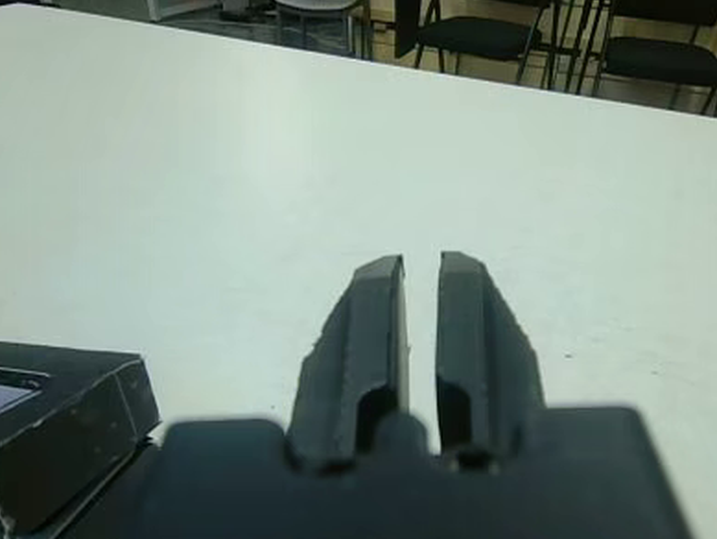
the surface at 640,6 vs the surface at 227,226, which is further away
surface at 640,6

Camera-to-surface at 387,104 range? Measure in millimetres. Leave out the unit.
516

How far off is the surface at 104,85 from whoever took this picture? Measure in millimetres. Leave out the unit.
548

